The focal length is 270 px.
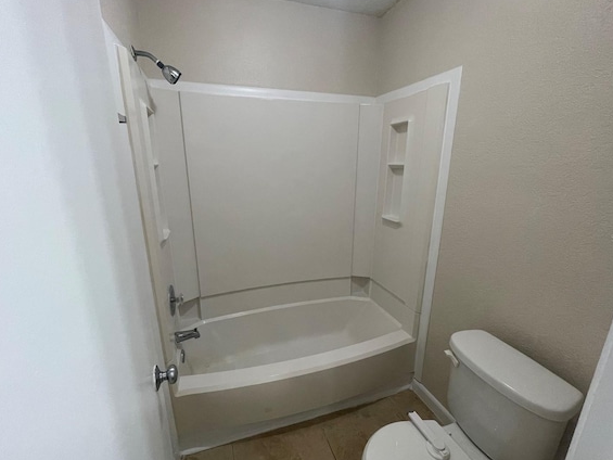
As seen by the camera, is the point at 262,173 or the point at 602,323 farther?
the point at 262,173

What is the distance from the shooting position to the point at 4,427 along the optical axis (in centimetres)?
24

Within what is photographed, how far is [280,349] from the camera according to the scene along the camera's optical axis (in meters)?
2.11

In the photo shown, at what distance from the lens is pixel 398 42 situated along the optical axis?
1.80 meters

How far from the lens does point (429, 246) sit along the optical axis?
63.6 inches

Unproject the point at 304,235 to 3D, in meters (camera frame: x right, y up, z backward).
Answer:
(-0.02, -0.05, -2.11)

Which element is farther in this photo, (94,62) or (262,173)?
(262,173)

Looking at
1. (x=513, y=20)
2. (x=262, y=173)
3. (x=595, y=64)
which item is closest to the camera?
(x=595, y=64)

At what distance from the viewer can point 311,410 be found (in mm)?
1587

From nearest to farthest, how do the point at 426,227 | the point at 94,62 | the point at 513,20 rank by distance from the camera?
the point at 94,62, the point at 513,20, the point at 426,227

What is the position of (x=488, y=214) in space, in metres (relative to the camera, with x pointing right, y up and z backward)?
(0.85, 0.07, -1.27)

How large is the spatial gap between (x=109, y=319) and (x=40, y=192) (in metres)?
0.24

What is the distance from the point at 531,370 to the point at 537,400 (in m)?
0.15

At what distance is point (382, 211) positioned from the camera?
206 cm

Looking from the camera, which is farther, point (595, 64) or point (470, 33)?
point (470, 33)

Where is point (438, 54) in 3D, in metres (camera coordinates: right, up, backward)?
(0.72, 0.94, -1.50)

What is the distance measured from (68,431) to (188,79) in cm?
183

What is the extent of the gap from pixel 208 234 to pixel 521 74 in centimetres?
184

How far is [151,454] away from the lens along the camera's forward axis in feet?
2.14

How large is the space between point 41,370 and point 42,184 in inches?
8.2

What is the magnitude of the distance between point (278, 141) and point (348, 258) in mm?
1068

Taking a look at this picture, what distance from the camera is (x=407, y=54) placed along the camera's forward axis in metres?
1.73

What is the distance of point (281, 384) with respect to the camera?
4.65ft
